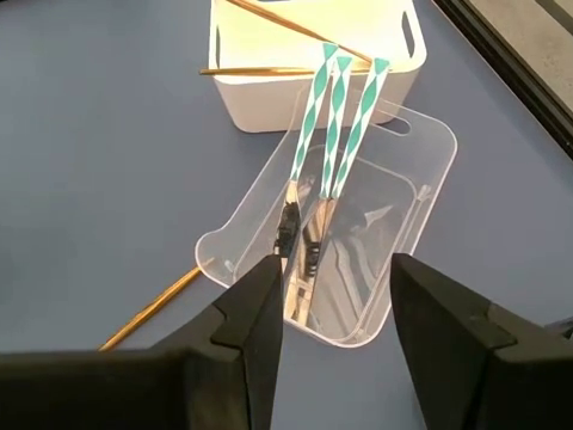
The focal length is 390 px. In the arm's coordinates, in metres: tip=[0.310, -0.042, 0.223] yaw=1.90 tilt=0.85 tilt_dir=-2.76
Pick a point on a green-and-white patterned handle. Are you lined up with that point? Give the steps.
Green-and-white patterned handle: at (381, 66)
Spot straight below the gripper: (324, 369)
Offset right in the image: about 0.051 m
Offset up in the image: about 0.219 m
Image right, in the arm's axes = (cos(yaw), sin(yaw)) = (cos(1.90), sin(1.90)) = (-0.323, 0.946)
Image up, in the arm's axes = (-sin(yaw), cos(yaw)) = (-0.946, -0.323)
Move = offset right * image right + offset up * image up = 0.051 * (-0.323, 0.946) + 0.219 * (-0.946, -0.323) = (-0.224, -0.022) m
Target = tip + move = (0.310, -0.042) + (-0.224, -0.022) = (0.086, -0.064) m
Distance to move = sqrt((-0.224)^2 + (-0.022)^2) = 0.225 m
Lined up (within 0.02 m)? 0.225 >= 0.02, so no
